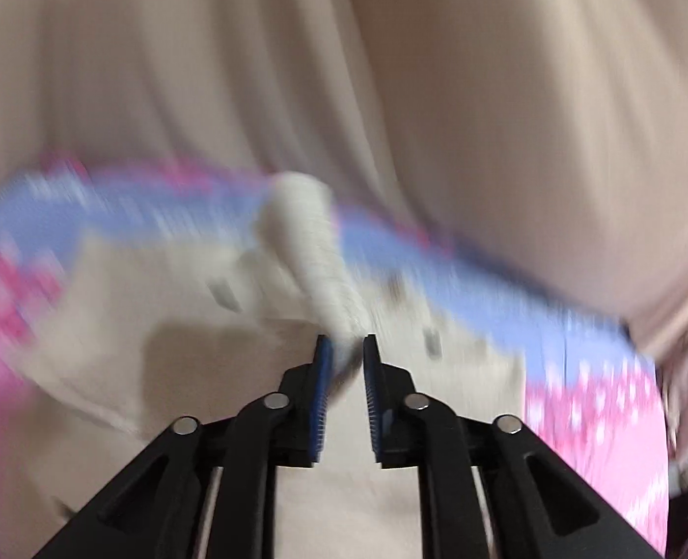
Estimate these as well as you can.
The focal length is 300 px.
lens-to-spot at pixel (359,464) distance = 0.198 m
farther one between the spot at pixel (589,181) and the spot at pixel (382,237) = the spot at pixel (382,237)
the spot at pixel (301,111) range from camera = 0.289 m
range the spot at pixel (239,256) to the spot at pixel (359,464) = 0.214 m
